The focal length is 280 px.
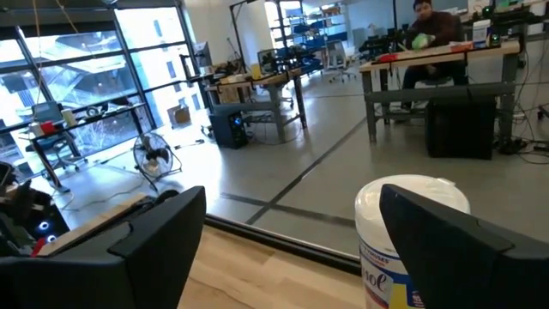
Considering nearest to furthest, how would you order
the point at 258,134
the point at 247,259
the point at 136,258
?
the point at 136,258 < the point at 247,259 < the point at 258,134

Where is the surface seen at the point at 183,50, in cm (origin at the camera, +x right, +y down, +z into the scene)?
(-172.6, -198.9, 529.9)

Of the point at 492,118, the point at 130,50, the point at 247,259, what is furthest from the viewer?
the point at 130,50

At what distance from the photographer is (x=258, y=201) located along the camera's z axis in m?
2.522

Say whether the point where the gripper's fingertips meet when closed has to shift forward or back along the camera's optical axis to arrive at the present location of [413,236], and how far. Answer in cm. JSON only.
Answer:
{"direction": "back", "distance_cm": 2.3}

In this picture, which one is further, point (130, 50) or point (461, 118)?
point (130, 50)

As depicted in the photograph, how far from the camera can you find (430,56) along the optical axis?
90.95 inches

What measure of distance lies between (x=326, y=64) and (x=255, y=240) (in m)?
4.989

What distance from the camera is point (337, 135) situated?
141.45 inches

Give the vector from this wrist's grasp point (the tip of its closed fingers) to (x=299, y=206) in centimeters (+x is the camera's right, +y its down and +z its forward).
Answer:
(20.7, 41.1, 219.4)

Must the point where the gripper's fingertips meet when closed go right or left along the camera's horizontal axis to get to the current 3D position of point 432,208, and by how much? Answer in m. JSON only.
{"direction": "right", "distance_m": 0.037}

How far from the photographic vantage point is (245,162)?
3.423m

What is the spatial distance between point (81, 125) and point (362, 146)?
3.765 meters

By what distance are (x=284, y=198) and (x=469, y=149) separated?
63.26 inches

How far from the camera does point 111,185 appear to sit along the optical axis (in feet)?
11.495

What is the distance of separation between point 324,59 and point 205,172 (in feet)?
10.226

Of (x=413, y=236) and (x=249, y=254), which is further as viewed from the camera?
(x=249, y=254)

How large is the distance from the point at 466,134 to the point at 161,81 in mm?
4808

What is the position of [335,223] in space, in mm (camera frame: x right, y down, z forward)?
(449, 498, 2001)

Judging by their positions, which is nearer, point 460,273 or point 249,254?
point 460,273

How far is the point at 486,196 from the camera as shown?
1.837m

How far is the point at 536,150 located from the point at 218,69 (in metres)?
3.837

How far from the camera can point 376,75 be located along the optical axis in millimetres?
3100

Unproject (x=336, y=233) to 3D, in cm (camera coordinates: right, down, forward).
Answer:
(43.3, 53.9, 190.4)

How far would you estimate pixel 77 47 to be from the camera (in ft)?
14.347

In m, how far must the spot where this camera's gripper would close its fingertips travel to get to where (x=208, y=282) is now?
0.481

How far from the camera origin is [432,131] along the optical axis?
7.965 ft
